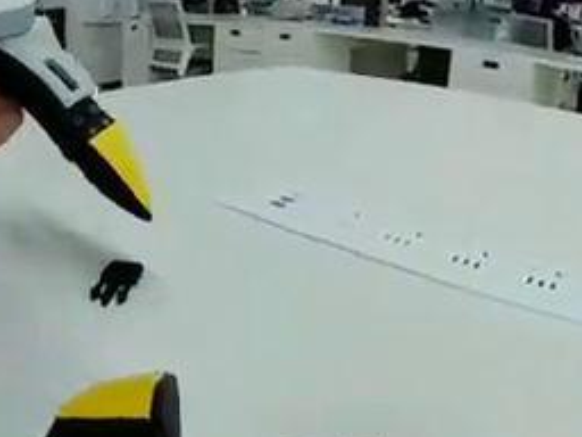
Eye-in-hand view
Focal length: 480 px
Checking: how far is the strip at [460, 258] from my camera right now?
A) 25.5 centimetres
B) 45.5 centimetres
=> A) 25.5 centimetres
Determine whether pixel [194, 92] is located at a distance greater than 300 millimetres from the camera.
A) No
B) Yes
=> B) Yes
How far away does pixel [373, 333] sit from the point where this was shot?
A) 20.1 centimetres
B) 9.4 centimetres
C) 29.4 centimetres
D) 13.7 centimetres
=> A) 20.1 centimetres
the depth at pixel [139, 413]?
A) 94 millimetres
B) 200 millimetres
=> A) 94 millimetres
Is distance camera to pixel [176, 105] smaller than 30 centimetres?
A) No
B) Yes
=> A) No
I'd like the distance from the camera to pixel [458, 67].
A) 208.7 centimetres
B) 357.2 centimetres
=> A) 208.7 centimetres
